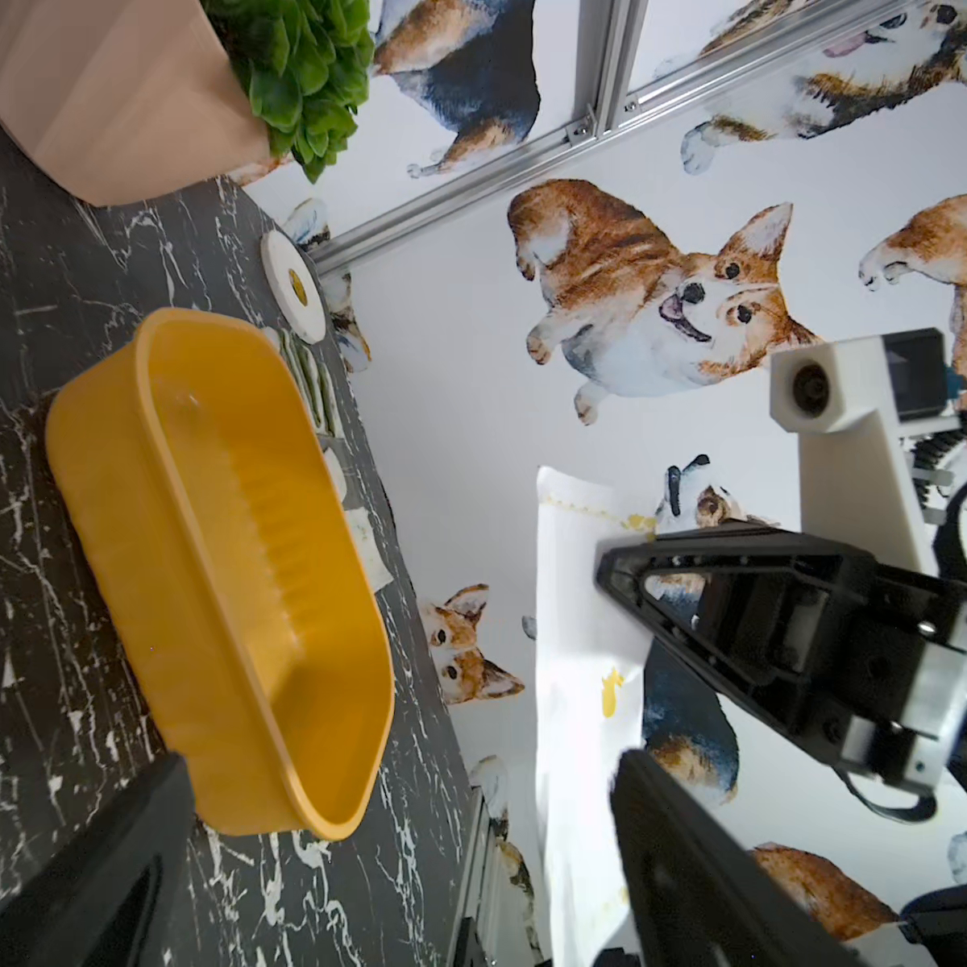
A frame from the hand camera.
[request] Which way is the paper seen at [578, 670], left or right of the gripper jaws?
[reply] Right
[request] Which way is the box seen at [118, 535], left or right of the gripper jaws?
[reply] Left
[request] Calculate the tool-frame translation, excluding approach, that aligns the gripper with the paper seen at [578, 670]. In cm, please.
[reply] Right by 6.4 cm, down by 6.1 cm
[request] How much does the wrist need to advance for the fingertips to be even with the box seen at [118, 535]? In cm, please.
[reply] Roughly 11.9 cm
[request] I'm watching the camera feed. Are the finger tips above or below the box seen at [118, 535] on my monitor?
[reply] Below
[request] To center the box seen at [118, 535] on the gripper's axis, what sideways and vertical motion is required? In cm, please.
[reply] Left by 11.4 cm, down by 3.0 cm
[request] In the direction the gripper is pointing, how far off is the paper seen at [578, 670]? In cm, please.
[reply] Roughly 8.3 cm
